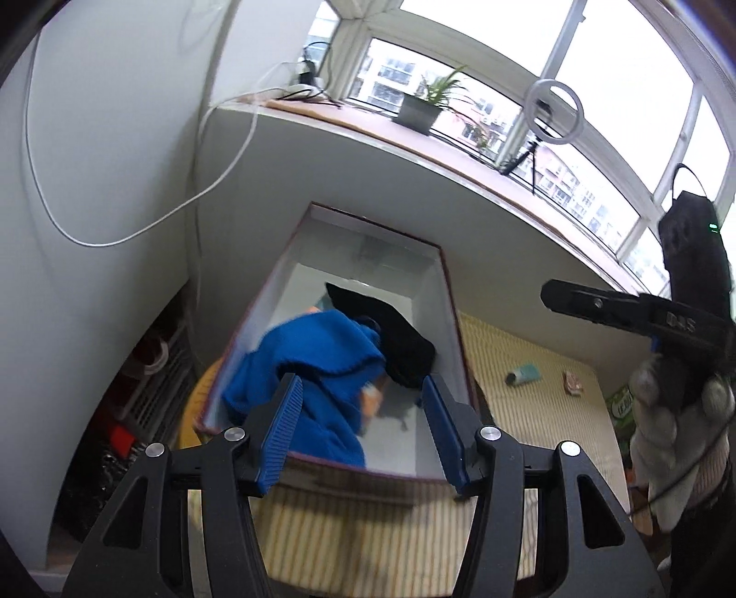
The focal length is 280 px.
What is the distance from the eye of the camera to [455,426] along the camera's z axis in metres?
0.080

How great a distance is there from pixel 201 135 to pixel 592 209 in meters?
1.422

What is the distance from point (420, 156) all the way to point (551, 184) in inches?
35.35

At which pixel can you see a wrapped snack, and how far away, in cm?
[574,383], 43.4 cm

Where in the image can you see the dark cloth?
(396, 336)

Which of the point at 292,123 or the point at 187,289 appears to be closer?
the point at 292,123

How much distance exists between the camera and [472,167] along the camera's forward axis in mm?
579

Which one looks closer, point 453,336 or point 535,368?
point 453,336

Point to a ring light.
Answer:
[554,113]

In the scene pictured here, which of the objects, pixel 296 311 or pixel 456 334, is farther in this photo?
pixel 296 311

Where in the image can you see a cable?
(139, 232)

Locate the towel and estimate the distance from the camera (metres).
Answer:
(318, 364), 0.189 metres

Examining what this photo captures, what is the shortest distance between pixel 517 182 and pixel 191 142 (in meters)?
1.054

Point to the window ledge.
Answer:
(460, 157)

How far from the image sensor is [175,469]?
0.058m

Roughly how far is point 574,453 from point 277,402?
10.0 cm

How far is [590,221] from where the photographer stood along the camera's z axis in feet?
3.113

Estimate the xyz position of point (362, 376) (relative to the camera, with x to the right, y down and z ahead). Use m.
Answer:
(0.000, 0.052, 0.204)

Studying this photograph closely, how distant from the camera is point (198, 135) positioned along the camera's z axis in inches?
11.91

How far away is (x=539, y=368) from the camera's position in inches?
17.39

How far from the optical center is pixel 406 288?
17.00 inches

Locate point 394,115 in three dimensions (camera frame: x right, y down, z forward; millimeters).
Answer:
(116, -684, 846)

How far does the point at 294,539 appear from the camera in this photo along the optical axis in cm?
17.3
